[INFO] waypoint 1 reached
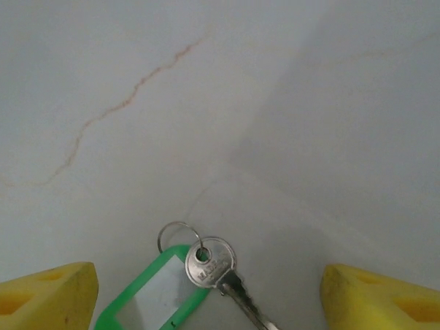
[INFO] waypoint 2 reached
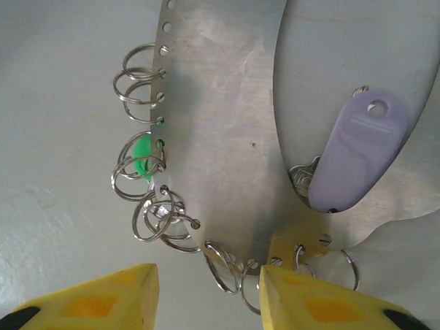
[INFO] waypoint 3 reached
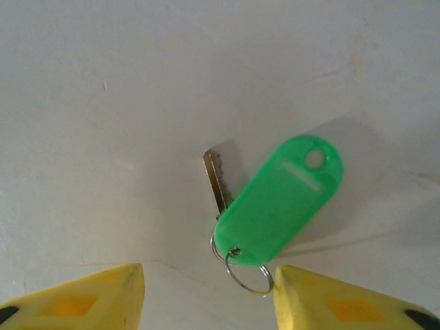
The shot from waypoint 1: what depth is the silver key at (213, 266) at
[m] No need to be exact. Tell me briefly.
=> Roughly 0.10 m.
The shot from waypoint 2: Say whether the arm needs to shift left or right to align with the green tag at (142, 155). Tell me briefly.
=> The answer is left.
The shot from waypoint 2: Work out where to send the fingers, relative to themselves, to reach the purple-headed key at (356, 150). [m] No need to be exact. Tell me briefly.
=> Approximately 0.05 m right, 0.03 m up and 0.03 m forward.
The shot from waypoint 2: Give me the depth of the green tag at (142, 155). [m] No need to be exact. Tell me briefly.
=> The camera is 0.13 m from the green tag at (142, 155).
